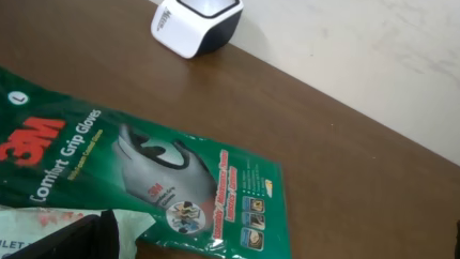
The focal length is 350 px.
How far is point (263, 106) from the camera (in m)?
0.505
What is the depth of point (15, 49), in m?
0.381
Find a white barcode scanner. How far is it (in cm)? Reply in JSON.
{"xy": [197, 16], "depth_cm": 50.8}
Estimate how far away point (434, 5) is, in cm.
54.7
